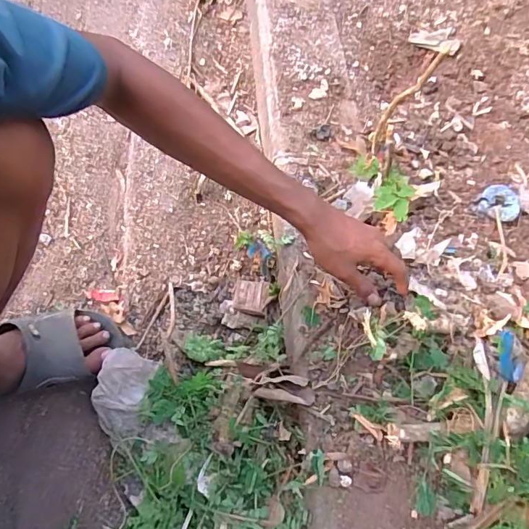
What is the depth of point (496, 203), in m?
0.660
